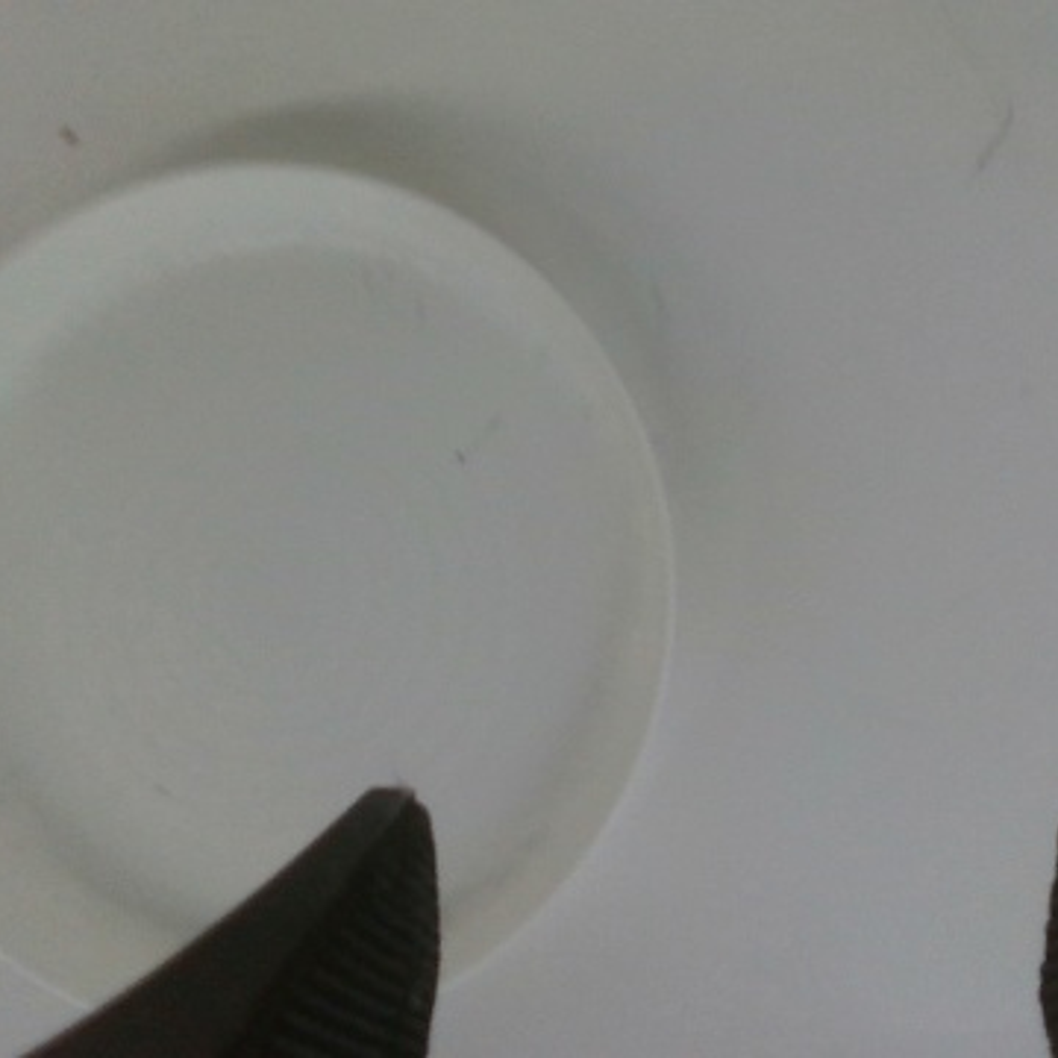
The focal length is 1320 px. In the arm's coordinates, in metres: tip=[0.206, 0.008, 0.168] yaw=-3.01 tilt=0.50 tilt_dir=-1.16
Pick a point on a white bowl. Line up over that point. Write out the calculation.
White bowl: at (260, 559)
Going straight down, the gripper lands at: (812, 787)
Gap right in the image ≈ -0.121 m
Gap up in the image ≈ 0.048 m
Image right, in the arm's axes = (cos(yaw), sin(yaw)) = (cos(-3.01), sin(-3.01)) = (-0.991, -0.131)
Image up, in the arm's axes = (-sin(yaw), cos(yaw)) = (0.131, -0.991)
Move = gap right × image right + gap up × image up = -0.121 × (-0.991, -0.131) + 0.048 × (0.131, -0.991) = (0.126, -0.032) m
Target = tip + move = (0.206, 0.008) + (0.126, -0.032) = (0.332, -0.024) m
Distance to move = √(0.126² + (-0.032)²) = 0.130 m
Lined up to begin with (within 0.02 m)? 0.130 ≥ 0.02, so no
